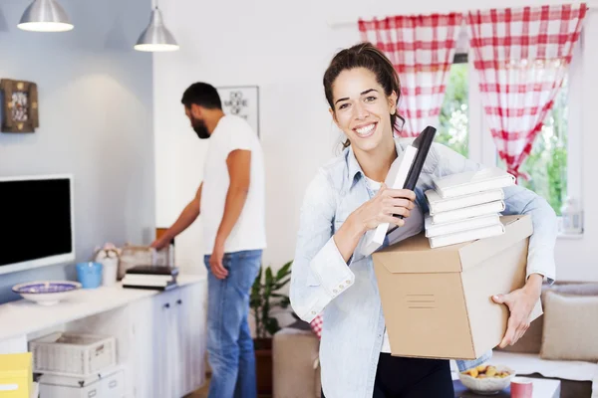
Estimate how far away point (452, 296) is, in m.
1.462
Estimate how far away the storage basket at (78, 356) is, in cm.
345.9
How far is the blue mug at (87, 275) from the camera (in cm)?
387.3
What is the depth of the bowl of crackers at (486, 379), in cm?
295.5
